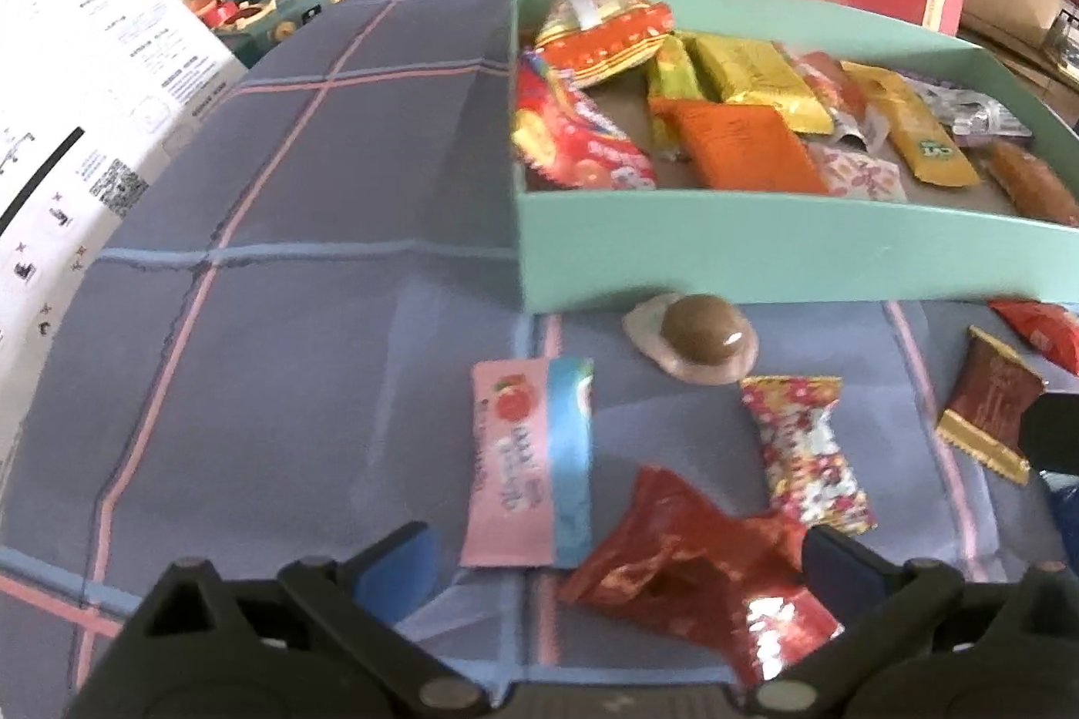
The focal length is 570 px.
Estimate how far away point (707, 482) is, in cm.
18.5
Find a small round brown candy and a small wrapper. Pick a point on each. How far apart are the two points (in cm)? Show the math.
Small round brown candy: pixel (702, 327), depth ≈ 20.4 cm
Small wrapper: pixel (980, 421), depth ≈ 20.4 cm
Offset in the image plane ≈ 12.6 cm
Depth offset = 20.4 − 20.4 = 0.0 cm
Straight-line distance = √(offset in the image plane² + depth offset²) = √(12.6² + 0.0²) = 12.6 cm
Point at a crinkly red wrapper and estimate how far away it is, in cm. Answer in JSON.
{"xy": [680, 560], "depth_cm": 14.1}
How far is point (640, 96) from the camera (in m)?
0.304
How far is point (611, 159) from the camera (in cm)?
21.9
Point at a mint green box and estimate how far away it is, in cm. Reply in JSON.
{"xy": [591, 247], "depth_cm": 19.0}
